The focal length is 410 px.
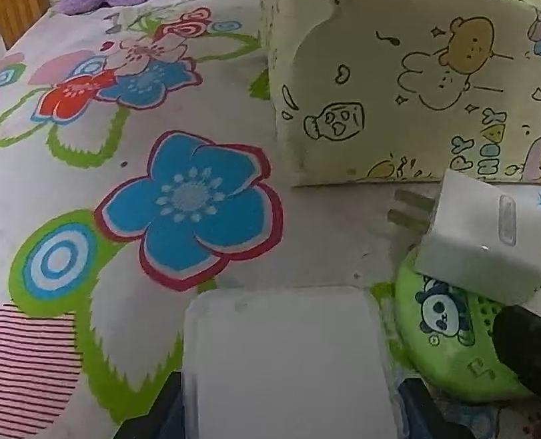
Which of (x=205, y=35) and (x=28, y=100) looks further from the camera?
(x=205, y=35)

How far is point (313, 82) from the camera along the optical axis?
141mm

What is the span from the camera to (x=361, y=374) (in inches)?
3.86

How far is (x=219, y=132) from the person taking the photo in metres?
0.218

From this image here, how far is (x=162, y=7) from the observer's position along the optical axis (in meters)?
0.379

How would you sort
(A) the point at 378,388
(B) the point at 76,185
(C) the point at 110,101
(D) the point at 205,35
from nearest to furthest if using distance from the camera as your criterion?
(A) the point at 378,388 < (B) the point at 76,185 < (C) the point at 110,101 < (D) the point at 205,35

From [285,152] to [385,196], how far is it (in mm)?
50

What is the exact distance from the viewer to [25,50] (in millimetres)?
341

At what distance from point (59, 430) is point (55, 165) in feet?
0.479

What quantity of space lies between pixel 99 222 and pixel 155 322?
6.2 cm

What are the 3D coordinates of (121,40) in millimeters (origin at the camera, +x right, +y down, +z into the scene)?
(-131, -160, 320)

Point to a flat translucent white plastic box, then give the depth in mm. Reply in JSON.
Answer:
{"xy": [298, 429], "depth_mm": 88}

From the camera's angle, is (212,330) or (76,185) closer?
(212,330)

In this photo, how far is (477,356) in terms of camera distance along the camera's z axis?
0.123 meters

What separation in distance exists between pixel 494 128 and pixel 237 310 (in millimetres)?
134

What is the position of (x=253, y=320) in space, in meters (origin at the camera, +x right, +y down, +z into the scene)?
(-0.005, 0.027, 0.109)

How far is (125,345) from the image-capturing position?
0.136 m

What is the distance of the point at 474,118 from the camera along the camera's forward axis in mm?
154
